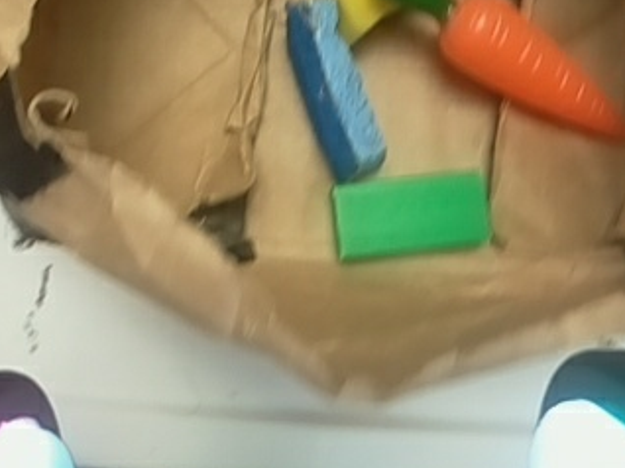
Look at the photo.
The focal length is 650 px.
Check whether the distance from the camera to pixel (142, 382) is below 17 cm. No
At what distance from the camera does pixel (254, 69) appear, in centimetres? 26.1
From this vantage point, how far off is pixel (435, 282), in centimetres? 26.3
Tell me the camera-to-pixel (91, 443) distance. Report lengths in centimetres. 26.4
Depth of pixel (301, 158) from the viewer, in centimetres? 26.6
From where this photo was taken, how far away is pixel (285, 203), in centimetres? 26.5
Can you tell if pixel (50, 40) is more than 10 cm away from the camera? Yes
